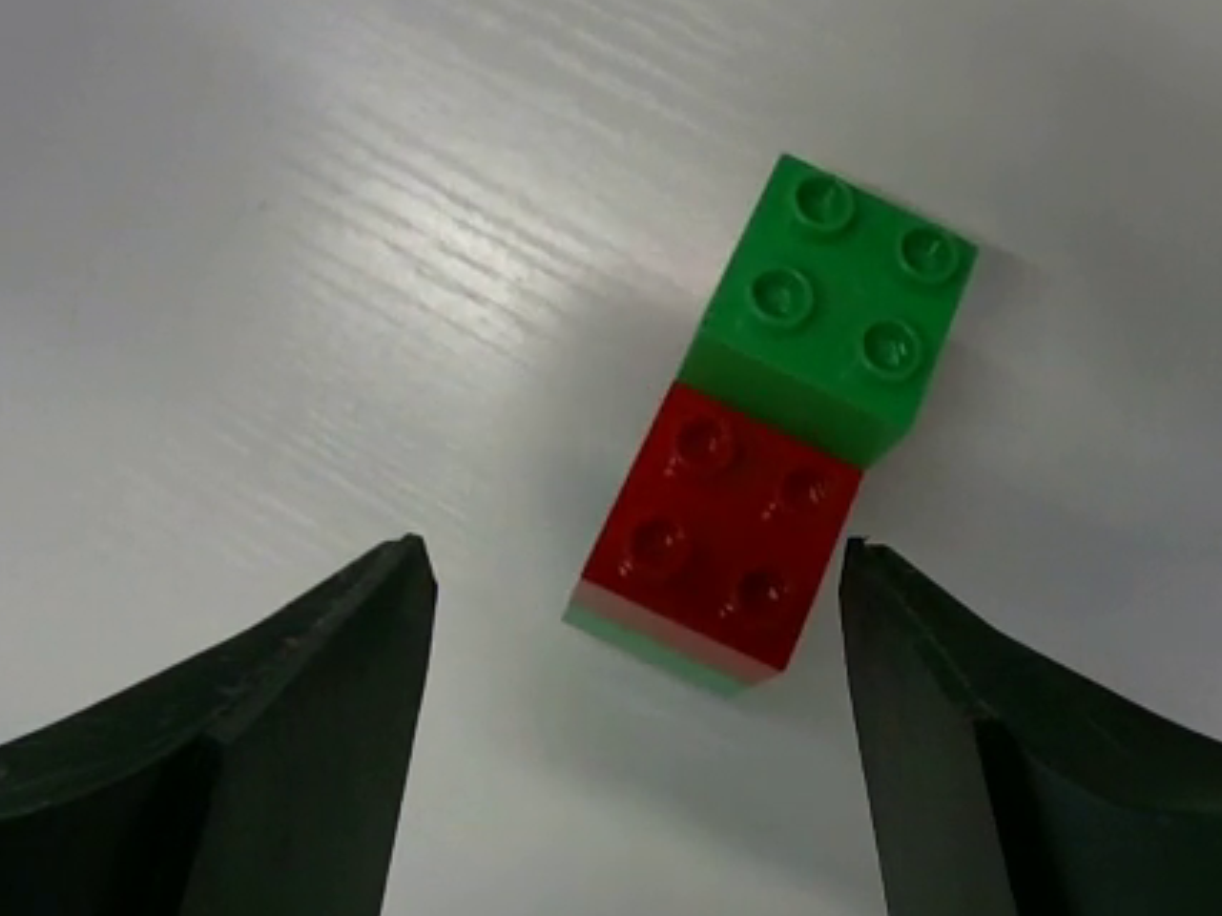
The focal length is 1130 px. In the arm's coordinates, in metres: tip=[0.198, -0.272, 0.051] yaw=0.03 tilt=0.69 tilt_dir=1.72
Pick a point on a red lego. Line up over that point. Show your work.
Red lego: at (728, 513)
Going straight down, the gripper lands at: (647, 549)
Gap right in the picture ≈ 0.011 m
Gap up in the picture ≈ 0.005 m
Picture right, in the arm's axes = (cos(yaw), sin(yaw)) = (cos(0.03), sin(0.03)) = (1.000, 0.030)
Picture up, in the arm's axes = (-sin(yaw), cos(yaw)) = (-0.030, 1.000)
Move = gap right × picture right + gap up × picture up = 0.011 × (1.000, 0.030) + 0.005 × (-0.030, 1.000) = (0.011, 0.005) m
Goal = tip + move = (0.198, -0.272) + (0.011, 0.005) = (0.209, -0.267) m
Length of the move = √(0.011² + 0.005²) = 0.012 m
Lined up already (within 0.02 m)? 0.012 < 0.02, so yes
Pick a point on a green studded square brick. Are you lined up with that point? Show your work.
Green studded square brick: at (831, 313)
Going straight down, the gripper lands at: (647, 549)
Gap right in the picture ≈ 0.026 m
Gap up in the picture ≈ 0.034 m
Picture right, in the arm's axes = (cos(yaw), sin(yaw)) = (cos(0.03), sin(0.03)) = (1.000, 0.030)
Picture up, in the arm's axes = (-sin(yaw), cos(yaw)) = (-0.030, 1.000)
Move = gap right × picture right + gap up × picture up = 0.026 × (1.000, 0.030) + 0.034 × (-0.030, 1.000) = (0.025, 0.035) m
Goal = tip + move = (0.198, -0.272) + (0.025, 0.035) = (0.223, -0.237) m
Length of the move = √(0.025² + 0.035²) = 0.043 m
Lined up (within 0.02 m)? 0.043 ≥ 0.02, so no
